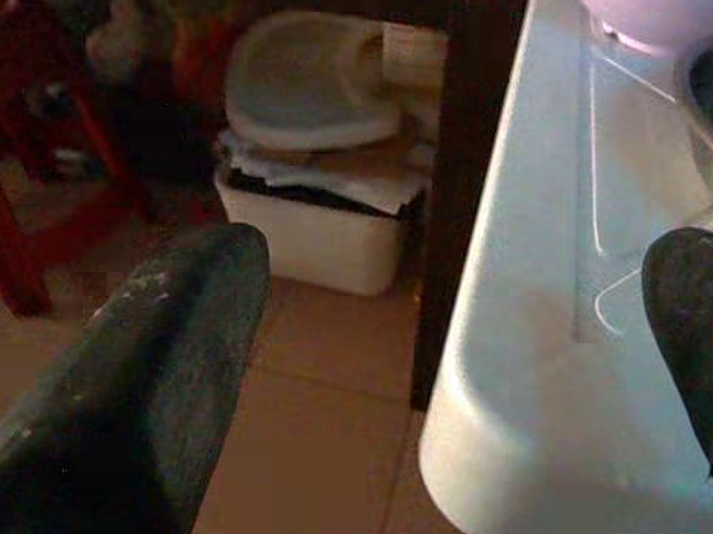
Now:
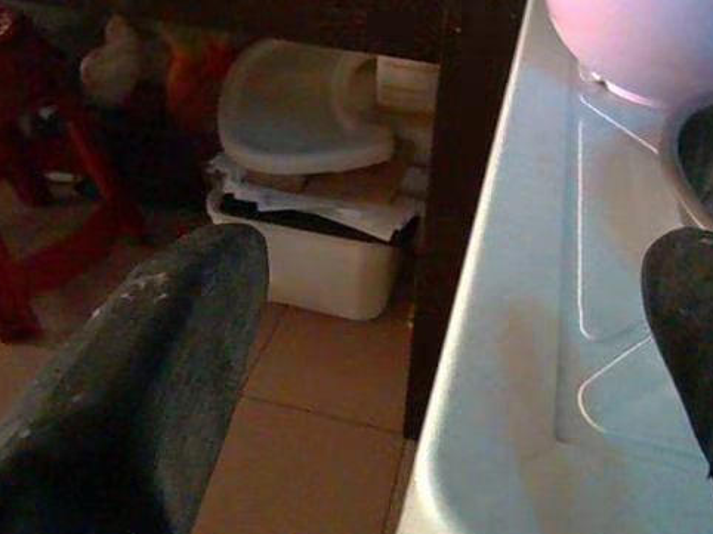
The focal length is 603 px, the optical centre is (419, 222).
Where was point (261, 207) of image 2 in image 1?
[269, 182]
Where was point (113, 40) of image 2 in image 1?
[119, 17]
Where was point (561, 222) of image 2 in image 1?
[575, 158]
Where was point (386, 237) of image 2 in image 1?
[393, 211]
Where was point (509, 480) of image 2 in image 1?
[531, 375]
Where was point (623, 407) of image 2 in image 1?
[638, 316]
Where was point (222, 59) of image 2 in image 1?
[228, 36]
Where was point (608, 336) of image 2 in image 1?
[623, 253]
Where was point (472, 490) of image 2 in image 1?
[496, 383]
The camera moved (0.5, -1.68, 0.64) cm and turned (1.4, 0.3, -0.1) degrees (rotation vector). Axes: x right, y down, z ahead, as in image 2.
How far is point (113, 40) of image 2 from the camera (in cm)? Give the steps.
In image 1: (119, 17)
Lens distortion: small
Corrected for the turn = (119, 17) rotated by (-1.4, -0.3, 0.1) degrees = (118, 32)
Disparity in y = 32 − 40 = -8 px, too small to triangulate
Depth ≈ 114.0 cm
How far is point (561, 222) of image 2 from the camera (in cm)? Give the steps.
In image 1: (575, 158)
Lens distortion: small
Corrected for the turn = (575, 158) rotated by (-1.4, -0.3, 0.1) degrees = (571, 173)
Disparity in y = 173 − 222 = -49 px
Pixels from centre = 173 − 222 = -49 px
Depth = (focal length × move down − pixels from centre × move ahead) ÷ disparity = (603 × (-1.68) − (-49) × 0.64) ÷ (-49) = (-1013.04 − (-31.36)) ÷ (-49) = -981.68 ÷ (-49) = 20.0 cm
